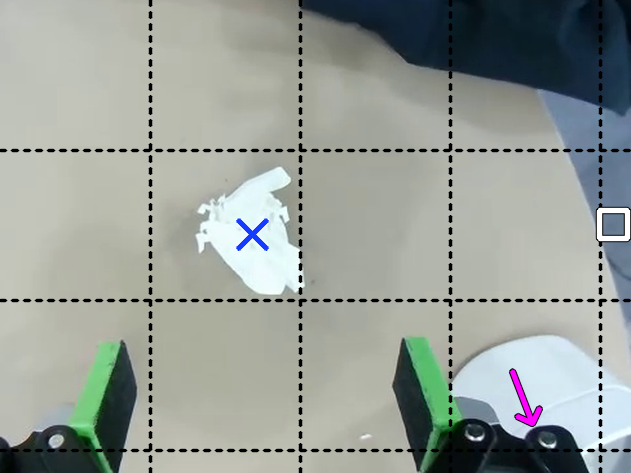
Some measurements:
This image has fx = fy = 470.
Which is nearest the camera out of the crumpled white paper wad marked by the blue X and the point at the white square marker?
the crumpled white paper wad marked by the blue X
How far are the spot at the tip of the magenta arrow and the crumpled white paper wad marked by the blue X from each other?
20.5 cm
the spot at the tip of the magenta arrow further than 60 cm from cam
nope
